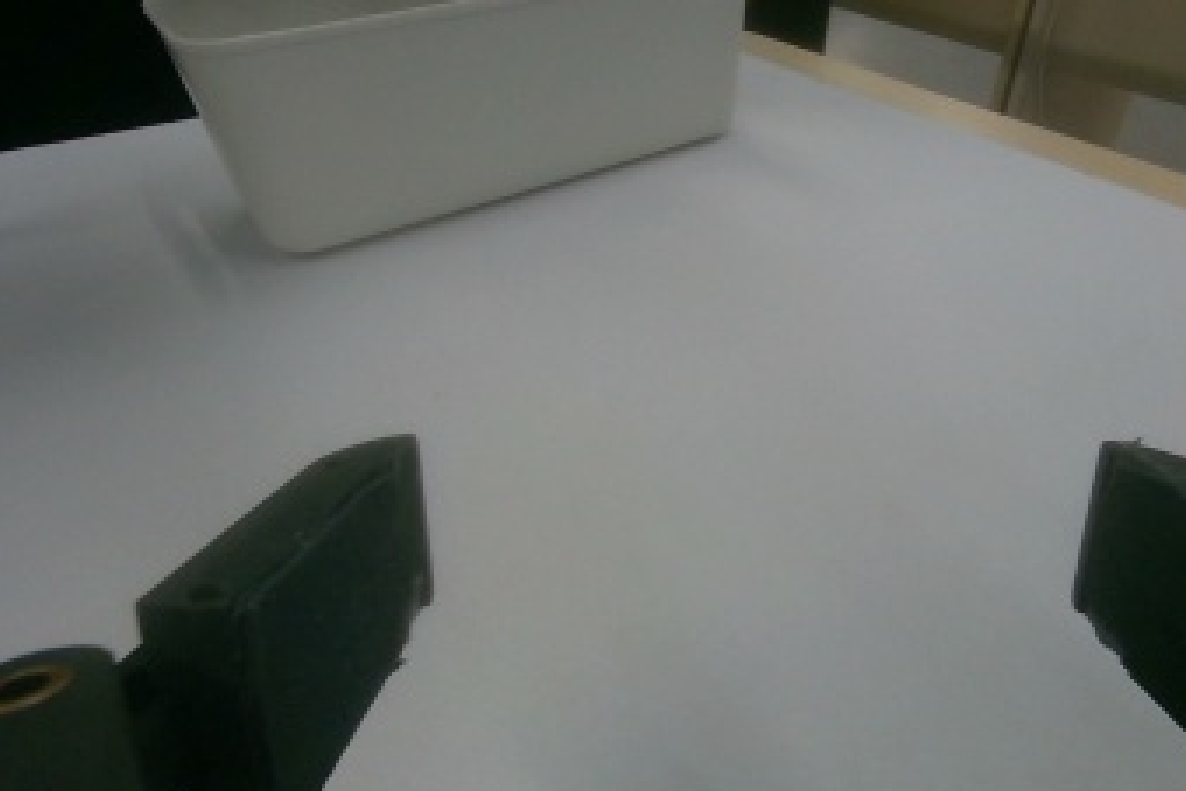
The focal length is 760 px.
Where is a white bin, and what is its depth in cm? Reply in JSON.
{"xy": [397, 110], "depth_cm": 32.4}
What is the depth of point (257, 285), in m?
0.33
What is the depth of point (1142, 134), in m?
2.10
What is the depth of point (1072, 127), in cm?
188.9
